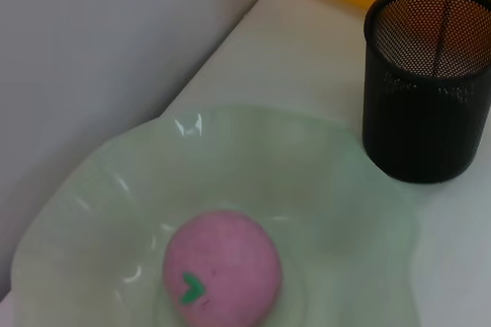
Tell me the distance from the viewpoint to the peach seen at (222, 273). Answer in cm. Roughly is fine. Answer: Looks like 32 cm.
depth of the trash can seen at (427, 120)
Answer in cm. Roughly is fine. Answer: The depth is 36 cm.
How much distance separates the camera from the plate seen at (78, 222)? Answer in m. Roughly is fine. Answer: About 0.36 m.
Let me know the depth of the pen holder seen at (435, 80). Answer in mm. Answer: Around 329 mm.
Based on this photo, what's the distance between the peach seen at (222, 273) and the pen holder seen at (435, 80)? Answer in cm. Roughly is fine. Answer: Approximately 15 cm.
